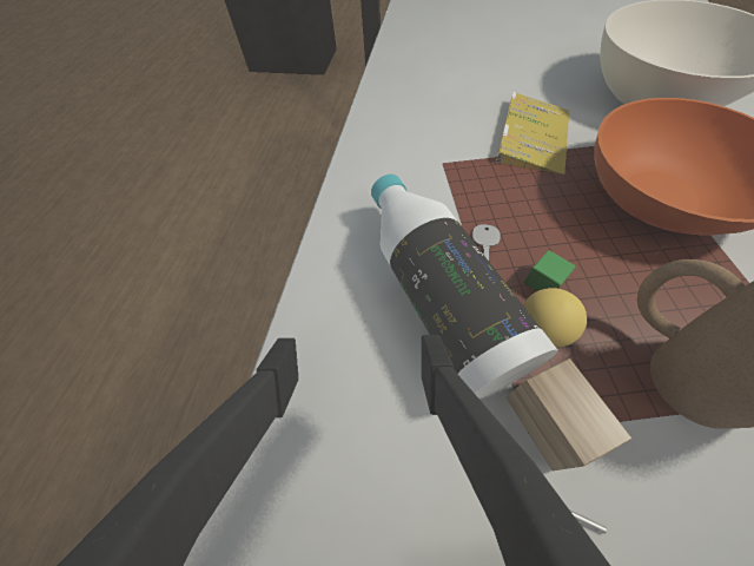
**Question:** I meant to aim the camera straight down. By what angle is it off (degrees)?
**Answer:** 32 degrees

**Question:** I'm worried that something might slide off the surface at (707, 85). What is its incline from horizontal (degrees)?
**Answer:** 80 degrees

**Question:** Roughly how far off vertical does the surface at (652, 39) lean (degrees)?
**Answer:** 31 degrees

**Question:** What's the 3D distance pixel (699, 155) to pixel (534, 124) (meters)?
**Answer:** 0.16 m

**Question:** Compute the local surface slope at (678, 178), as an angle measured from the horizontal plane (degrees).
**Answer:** 4 degrees

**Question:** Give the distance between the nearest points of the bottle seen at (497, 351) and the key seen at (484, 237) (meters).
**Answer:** 0.02 m

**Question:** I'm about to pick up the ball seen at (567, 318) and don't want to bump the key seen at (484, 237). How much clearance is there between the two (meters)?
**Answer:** 0.04 m

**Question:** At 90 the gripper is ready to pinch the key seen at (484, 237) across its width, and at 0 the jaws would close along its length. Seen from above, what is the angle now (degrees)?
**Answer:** 77 degrees

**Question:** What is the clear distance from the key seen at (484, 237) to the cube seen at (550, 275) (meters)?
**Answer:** 0.03 m

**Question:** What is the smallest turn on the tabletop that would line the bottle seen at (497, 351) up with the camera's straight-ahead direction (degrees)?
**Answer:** 20 degrees

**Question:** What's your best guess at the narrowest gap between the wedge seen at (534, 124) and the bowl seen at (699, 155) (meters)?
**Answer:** 0.03 m

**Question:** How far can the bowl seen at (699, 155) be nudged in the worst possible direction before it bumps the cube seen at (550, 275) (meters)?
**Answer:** 0.08 m

